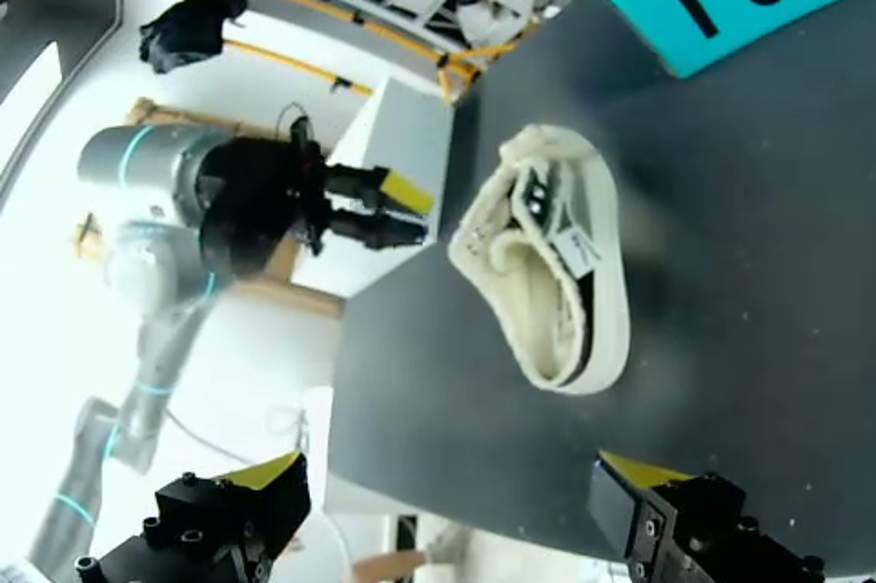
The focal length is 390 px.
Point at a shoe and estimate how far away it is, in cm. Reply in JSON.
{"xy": [580, 319], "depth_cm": 24.6}
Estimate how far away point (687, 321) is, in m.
0.227
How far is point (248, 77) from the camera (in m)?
1.521
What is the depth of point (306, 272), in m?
0.717
